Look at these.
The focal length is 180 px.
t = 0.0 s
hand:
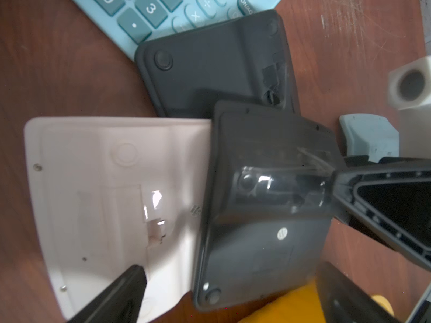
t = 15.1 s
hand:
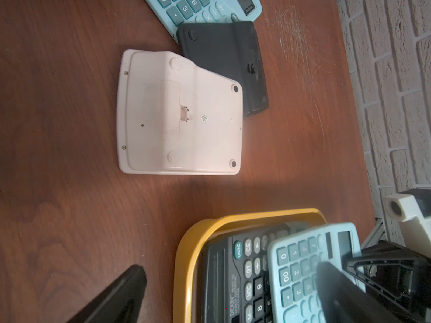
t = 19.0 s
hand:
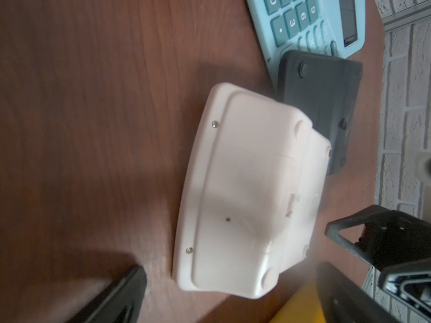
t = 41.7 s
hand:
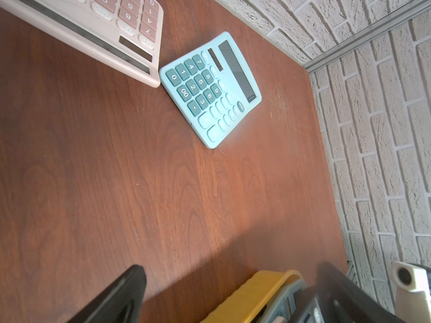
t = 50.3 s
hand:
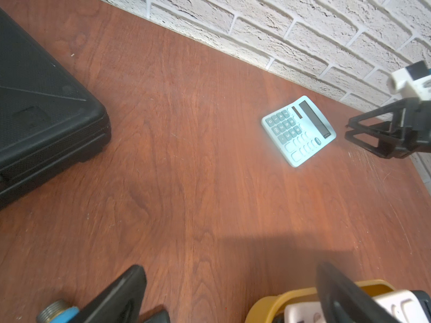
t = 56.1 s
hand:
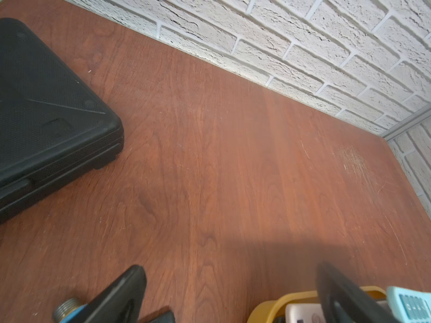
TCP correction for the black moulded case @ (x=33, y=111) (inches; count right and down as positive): (-7.9, -2.1)
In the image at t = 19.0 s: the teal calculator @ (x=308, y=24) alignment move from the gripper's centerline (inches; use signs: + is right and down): (2.7, -4.8)
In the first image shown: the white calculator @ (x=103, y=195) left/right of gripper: left
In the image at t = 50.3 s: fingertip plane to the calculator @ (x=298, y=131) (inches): 12.8
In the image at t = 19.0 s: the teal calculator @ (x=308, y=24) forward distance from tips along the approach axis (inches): 5.4
